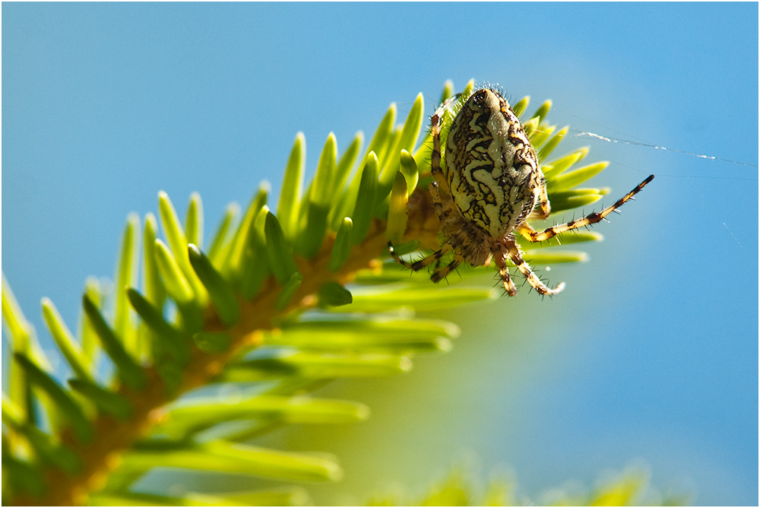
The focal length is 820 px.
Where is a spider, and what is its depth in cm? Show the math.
Pixel: (491, 193)
Endpoints: (473, 93), (511, 296)
Apparent size = sqrt((511 - 473)^2 + (296 - 93)^2) = 207 px
True size: about 1.4 cm
Distance from the camera = focal length * true size / apparent size = 820 * 1.4 / 207 = 5.5 cm
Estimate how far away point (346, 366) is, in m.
0.054
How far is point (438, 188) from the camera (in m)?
0.056
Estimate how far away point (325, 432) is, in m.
0.079
